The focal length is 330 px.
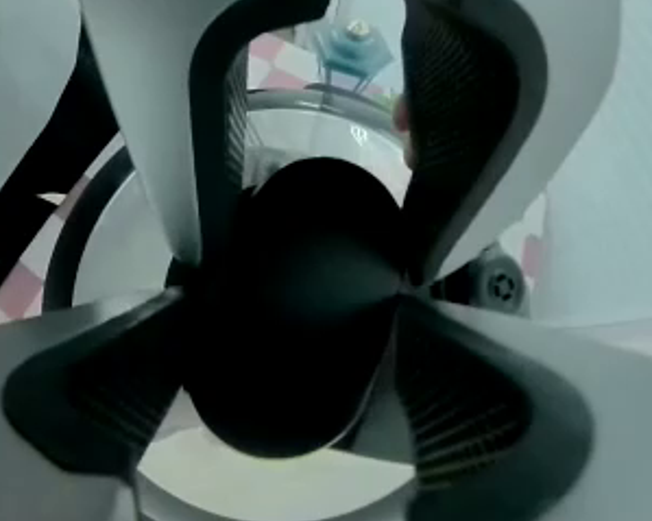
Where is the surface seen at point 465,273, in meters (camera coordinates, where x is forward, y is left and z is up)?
(0.142, -0.059, -0.008)

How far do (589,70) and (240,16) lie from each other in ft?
0.291

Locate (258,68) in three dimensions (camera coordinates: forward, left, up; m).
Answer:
(0.413, 0.097, 0.274)

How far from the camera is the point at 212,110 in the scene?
72 millimetres

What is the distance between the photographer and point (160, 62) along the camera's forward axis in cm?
5.7

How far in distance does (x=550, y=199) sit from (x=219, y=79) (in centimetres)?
59.2

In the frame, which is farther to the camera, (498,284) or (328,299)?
(498,284)

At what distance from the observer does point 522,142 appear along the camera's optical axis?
0.273 ft

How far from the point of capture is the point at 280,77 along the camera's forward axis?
420mm

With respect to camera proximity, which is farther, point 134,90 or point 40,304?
point 40,304

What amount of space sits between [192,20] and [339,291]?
76mm

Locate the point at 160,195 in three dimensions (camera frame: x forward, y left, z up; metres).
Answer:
(0.091, 0.050, 0.017)

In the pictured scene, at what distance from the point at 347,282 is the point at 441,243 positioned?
39 mm

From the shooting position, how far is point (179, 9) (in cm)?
4.8

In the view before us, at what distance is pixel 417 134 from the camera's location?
0.108 metres

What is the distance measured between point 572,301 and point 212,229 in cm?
63.8

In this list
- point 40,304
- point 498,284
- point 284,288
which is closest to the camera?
point 284,288

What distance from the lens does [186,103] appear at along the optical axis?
67 mm

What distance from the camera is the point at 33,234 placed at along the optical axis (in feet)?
1.079

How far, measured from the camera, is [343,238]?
98mm

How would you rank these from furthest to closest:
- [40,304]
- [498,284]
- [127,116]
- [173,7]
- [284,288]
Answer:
[40,304], [498,284], [284,288], [127,116], [173,7]

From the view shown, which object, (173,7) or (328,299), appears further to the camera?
(328,299)

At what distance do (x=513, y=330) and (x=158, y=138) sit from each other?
0.092 meters
